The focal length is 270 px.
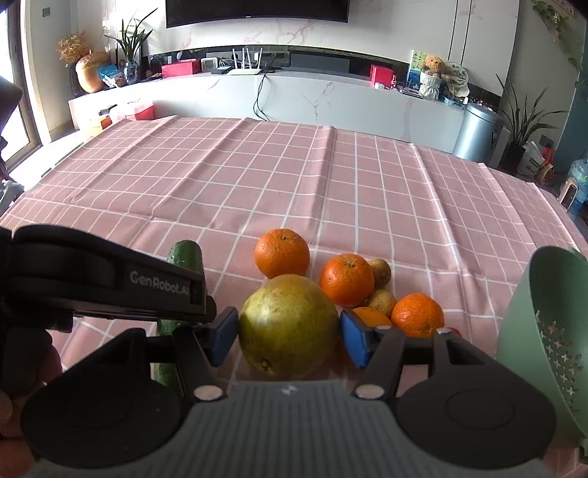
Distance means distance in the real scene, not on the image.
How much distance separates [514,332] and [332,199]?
0.250 metres

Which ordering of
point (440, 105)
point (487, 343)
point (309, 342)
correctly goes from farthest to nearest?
point (440, 105), point (487, 343), point (309, 342)

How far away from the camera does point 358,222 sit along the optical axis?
0.303 meters

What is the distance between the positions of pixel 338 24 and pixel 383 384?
1924mm

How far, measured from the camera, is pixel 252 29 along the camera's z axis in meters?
1.395

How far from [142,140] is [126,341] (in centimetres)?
51.3

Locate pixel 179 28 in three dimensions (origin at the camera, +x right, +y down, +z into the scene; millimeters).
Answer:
(-798, -1582, 1399)

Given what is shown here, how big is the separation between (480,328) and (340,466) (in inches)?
9.71

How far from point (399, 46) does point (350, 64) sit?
0.369 m

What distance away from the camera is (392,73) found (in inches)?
54.66

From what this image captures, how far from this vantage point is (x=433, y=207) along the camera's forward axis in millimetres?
339

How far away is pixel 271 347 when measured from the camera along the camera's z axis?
128 millimetres

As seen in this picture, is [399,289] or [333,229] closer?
[399,289]

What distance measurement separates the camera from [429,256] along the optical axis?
272 millimetres

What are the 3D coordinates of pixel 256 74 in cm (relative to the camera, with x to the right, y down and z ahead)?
(-20.6, -105.2, 143.0)

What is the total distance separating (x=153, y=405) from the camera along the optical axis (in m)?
0.048

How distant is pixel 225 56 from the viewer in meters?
1.553

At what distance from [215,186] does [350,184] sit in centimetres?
18.0

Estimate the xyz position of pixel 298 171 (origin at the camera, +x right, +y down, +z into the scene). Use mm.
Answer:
(12, -107, 379)

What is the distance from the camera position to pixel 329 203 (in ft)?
1.072

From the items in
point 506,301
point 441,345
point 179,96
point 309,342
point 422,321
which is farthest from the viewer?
point 179,96

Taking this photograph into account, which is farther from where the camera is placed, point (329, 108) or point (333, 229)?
point (329, 108)

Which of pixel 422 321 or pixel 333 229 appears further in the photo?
pixel 333 229
